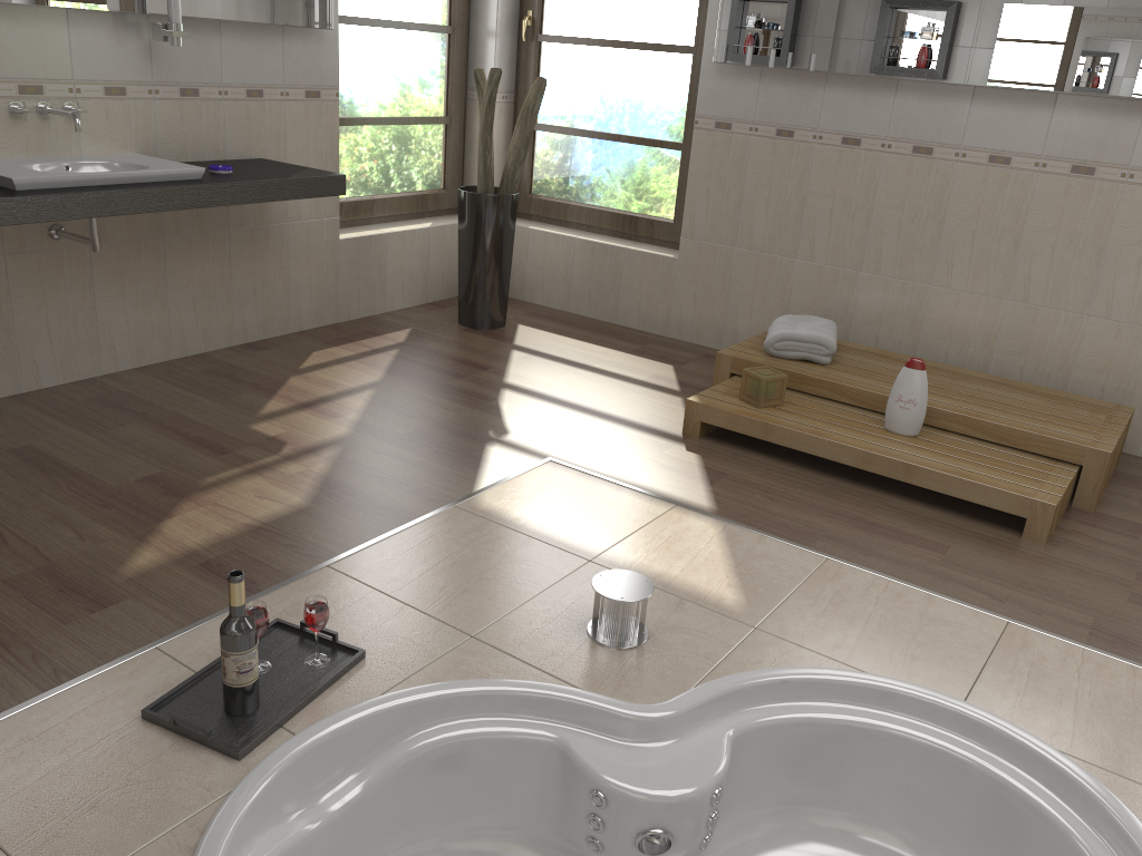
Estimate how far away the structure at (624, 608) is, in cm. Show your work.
Edges: (620, 569), (620, 648)
Real size ≈ 19.1 cm
Size in the image = 648 − 569 = 79 px
Focal length ≈ 990 px
Depth = focal length × real size ÷ size in the image = 990 × 19.1 ÷ 79 = 239.4 cm
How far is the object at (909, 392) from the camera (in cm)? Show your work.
Edges: (916, 357), (900, 434)
Real size ≈ 27.4 cm
Size in the image = √((916 − 900)² + (434 − 357)²) = 79 px
Depth = focal length × real size ÷ size in the image = 990 × 27.4 ÷ 79 = 343.4 cm
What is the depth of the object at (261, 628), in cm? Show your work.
Edges: (255, 601), (269, 669)
Real size ≈ 14.9 cm
Size in the image = √((269 − 255)² + (669 − 601)²) = 69 px
Depth = focal length × real size ÷ size in the image = 990 × 14.9 ÷ 69 = 213.8 cm
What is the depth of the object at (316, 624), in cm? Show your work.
Edges: (316, 595), (316, 667)
Real size ≈ 15.6 cm
Size in the image = 667 − 595 = 72 px
Depth = focal length × real size ÷ size in the image = 990 × 15.6 ÷ 72 = 214.5 cm
